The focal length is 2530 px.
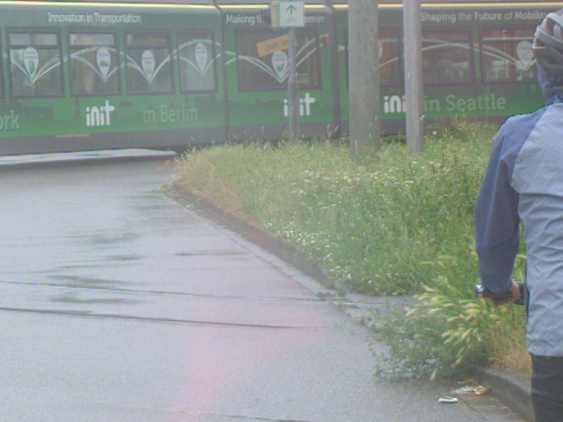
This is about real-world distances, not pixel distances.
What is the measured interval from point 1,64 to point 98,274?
80.9 feet

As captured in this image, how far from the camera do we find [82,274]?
19.4 metres

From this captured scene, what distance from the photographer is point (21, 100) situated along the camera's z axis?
1737 inches

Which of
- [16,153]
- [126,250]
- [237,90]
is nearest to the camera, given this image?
[126,250]

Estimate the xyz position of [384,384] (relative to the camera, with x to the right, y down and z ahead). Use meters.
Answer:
(0.49, 0.82, 12.18)

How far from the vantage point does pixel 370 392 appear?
11904 mm

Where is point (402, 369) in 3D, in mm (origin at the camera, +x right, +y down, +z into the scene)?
(579, 754, 12269)

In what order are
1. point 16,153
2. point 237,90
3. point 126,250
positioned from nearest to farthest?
point 126,250
point 16,153
point 237,90

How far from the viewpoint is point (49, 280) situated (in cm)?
1871

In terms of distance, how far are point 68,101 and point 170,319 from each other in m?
29.9

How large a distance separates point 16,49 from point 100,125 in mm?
2833

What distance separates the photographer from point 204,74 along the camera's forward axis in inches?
1927

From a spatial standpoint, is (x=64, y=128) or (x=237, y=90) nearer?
(x=64, y=128)

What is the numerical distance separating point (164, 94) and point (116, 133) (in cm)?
167

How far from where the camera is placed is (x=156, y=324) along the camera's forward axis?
596 inches

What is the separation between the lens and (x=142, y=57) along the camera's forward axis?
155ft

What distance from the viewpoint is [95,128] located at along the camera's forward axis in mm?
45897

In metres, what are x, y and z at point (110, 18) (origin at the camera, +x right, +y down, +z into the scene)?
(-3.14, -3.51, 46.38)

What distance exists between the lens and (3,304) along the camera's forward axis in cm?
1671

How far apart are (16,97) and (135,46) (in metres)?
3.78

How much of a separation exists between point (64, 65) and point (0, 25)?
192 centimetres
